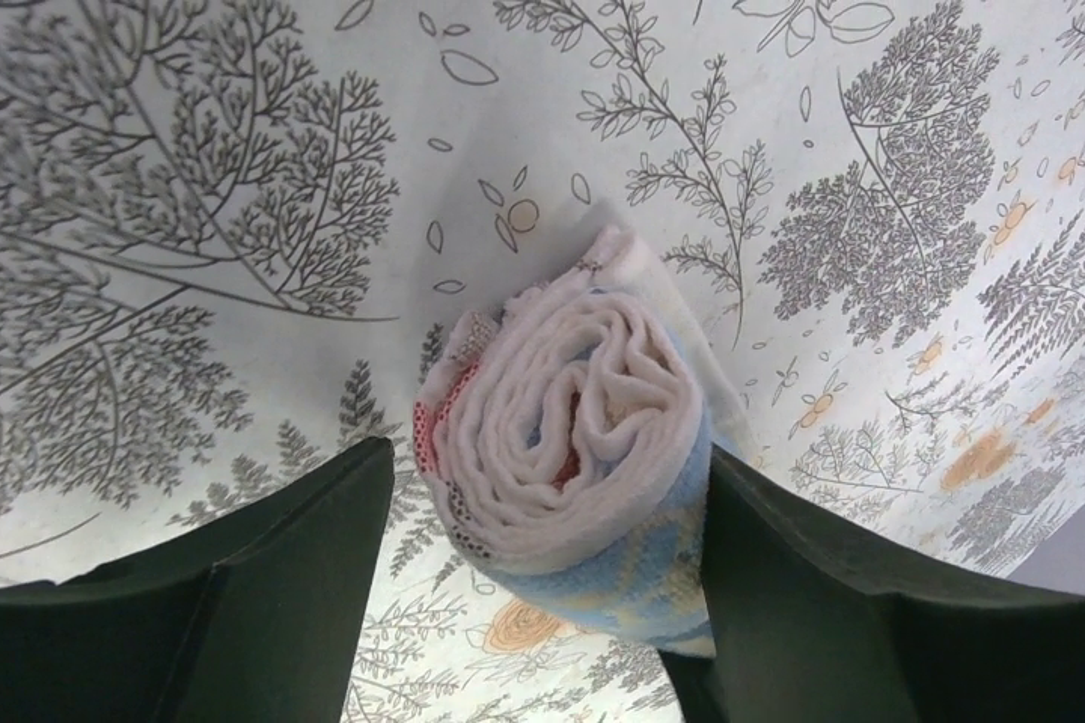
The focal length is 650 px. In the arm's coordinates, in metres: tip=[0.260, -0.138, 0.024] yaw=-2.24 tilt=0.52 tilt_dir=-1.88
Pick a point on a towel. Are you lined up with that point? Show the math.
Towel: at (579, 402)
Where the gripper would land: (498, 398)
Error right in the image ~ 0.002 m
Error up in the image ~ 0.027 m
Image right, in the arm's axes = (cos(yaw), sin(yaw)) = (cos(-2.24), sin(-2.24)) = (-0.620, -0.784)
Image up, in the arm's axes = (-sin(yaw), cos(yaw)) = (0.784, -0.620)
Move = error right * image right + error up * image up = 0.002 * (-0.620, -0.784) + 0.027 * (0.784, -0.620) = (0.020, -0.018) m
Target = tip + move = (0.260, -0.138) + (0.020, -0.018) = (0.280, -0.156) m
Length of the move = sqrt(0.020**2 + (-0.018)**2) = 0.027 m
Lined up (within 0.02 m)? 0.027 >= 0.02, so no
